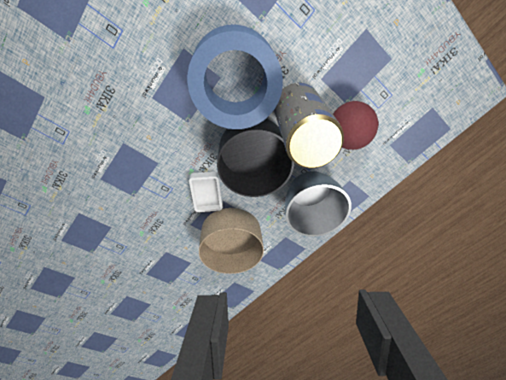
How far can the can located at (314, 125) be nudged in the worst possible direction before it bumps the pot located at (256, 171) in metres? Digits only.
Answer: 0.004
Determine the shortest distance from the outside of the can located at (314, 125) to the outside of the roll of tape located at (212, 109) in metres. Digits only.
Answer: 0.007
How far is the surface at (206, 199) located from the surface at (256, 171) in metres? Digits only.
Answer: 0.099
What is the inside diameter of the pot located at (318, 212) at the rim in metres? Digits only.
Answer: 0.097
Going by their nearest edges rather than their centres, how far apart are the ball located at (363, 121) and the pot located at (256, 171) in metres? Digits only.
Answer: 0.059
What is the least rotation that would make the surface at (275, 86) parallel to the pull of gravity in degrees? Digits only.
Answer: 90
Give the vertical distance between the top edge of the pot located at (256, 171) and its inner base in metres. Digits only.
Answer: 0.049
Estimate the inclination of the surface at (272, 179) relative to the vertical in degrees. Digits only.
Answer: 3
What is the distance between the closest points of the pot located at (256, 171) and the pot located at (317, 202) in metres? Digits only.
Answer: 0.021
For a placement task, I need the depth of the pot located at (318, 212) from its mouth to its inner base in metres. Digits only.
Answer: 0.061
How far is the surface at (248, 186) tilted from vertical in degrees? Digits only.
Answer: 3
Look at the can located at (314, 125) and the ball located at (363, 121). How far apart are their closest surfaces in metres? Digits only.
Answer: 0.012
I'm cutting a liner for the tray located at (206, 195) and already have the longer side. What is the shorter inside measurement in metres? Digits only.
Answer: 0.038
